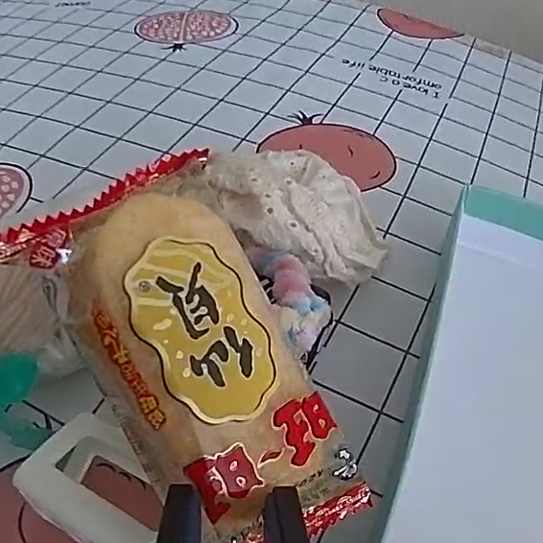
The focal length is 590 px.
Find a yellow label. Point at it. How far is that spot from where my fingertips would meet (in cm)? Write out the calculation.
Where the fingertips would meet: at (229, 509), depth ≈ 12.9 cm
Yellow label: at (190, 309), depth ≈ 12.1 cm
Forward = object depth - fingertip depth = 12.1 - 12.9 = -0.8 cm
Right of the fingertips ≈ -0.8 cm
Down from the fingertips ≈ -4.4 cm
Straight-line distance = sqrt(forward^2 + right^2 + down^2) = sqrt((-0.8)^2 + (-0.8)^2 + (-4.4)^2) = 4.5 cm
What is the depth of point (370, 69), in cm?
33.9
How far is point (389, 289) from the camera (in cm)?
23.3
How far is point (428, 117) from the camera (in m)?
0.31
